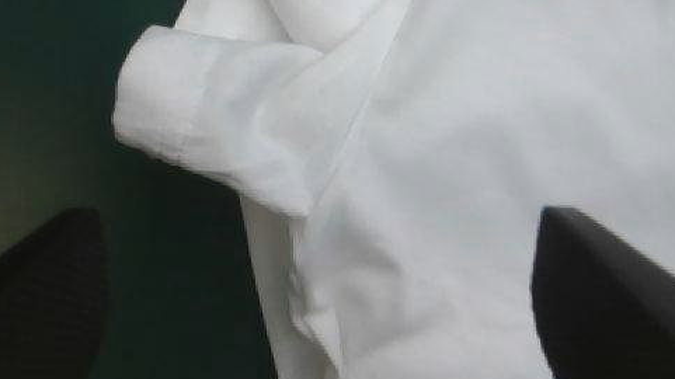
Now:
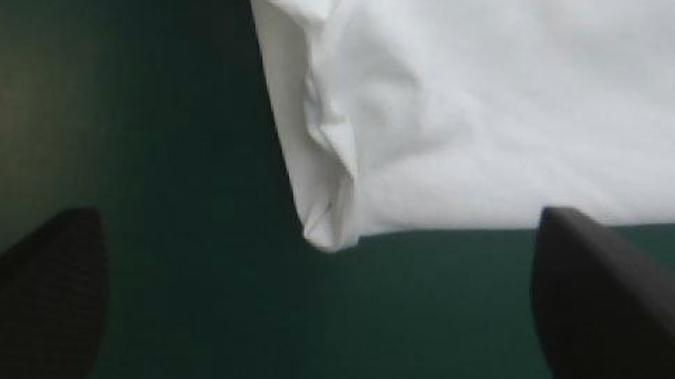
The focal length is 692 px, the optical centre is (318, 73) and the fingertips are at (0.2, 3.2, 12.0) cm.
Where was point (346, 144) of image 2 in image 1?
[330, 334]
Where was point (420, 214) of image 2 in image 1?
out of view
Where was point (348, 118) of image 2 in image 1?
[332, 307]
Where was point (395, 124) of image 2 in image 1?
[377, 311]
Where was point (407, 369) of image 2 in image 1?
out of view
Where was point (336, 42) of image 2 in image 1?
[318, 235]
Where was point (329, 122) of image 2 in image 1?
[312, 313]
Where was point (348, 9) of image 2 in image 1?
[329, 201]
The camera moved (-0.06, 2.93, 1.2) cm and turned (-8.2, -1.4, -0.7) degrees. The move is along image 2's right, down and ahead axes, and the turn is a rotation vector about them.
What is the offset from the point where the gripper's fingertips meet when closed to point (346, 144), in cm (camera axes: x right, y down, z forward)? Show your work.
Match in image 1: (330, 334)
Lens distortion: small
With the camera's turn undone = (330, 334) rotated by (8.2, 1.4, 0.7) degrees = (344, 226)
Parallax in y = 226 - 144 = 82 px
Pixels from centre = 226 - 73 = 153 px
Depth = (focal length · move down - pixels from centre · move ahead) / parallax = (692 · 2.93 - 153 · 1.2) / 82 = (2027.56 - 183.6) / 82 = 1843.96 / 82 = 22.5 cm
Right of the camera = (x - centre x) · depth / focal length = (346 - 318) · 22.5 / 692 = 0.9 cm
Down from the camera = (y - centre y) · depth / focal length = (144 - 73) · 22.5 / 692 = 2.3 cm
From the fingertips = (right, down, depth) - fingertips = (0.9, 2.3, 22.5) - (0.2, 3.2, 12.0) = (0.7, -0.9, 10.5) cm
If I closed now, would that point be between the fingertips? no
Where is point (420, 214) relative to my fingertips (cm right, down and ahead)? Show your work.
Match in image 1: out of view, so can't triangulate
Depth ≈ 24.5 cm
Right of the camera = (x - centre x) · depth / focal length = (420 - 318) · 24.5 / 692 = 3.6 cm
Down from the camera = (y - centre y) · depth / focal length = (214 - 73) · 24.5 / 692 = 5.0 cm
From the fingertips = (right, down, depth) - fingertips = (3.6, 5.0, 24.5) - (0.2, 3.2, 12.0) = (3.4, 1.8, 12.5) cm
If I closed now, would that point be between the fingertips? no
